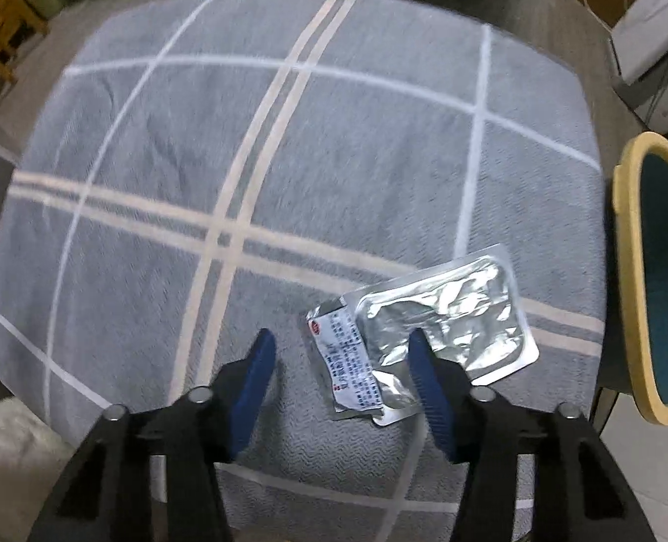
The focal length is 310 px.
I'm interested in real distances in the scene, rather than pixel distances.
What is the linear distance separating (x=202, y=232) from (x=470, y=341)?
14.9 centimetres

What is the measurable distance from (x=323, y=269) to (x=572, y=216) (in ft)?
0.54

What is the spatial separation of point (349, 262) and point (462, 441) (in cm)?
10.2

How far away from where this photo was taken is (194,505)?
43 millimetres

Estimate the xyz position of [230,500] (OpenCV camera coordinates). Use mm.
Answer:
(-60, 131, 130)

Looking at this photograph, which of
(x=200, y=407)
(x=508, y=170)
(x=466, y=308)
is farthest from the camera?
(x=508, y=170)

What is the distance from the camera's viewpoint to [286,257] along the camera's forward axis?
0.15m

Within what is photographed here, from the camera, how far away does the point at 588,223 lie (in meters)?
0.15

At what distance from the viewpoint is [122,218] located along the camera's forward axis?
0.15 metres

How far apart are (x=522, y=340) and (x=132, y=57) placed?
356 millimetres

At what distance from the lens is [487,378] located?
0.441 feet

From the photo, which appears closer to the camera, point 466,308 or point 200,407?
point 200,407

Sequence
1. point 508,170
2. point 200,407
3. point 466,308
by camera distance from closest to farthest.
point 200,407
point 466,308
point 508,170

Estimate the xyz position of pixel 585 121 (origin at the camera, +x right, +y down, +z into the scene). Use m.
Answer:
(0.204, -0.121, 0.161)

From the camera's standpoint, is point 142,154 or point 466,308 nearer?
point 466,308

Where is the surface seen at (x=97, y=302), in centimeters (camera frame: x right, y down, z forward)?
(-14.6, 2.0, 14.6)

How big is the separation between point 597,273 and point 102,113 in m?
0.38

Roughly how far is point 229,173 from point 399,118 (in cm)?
10.5

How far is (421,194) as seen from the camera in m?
0.16

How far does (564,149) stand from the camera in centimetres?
15.7

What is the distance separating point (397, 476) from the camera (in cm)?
13.4

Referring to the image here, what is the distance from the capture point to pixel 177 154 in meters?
0.16

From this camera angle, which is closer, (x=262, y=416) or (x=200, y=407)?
(x=200, y=407)
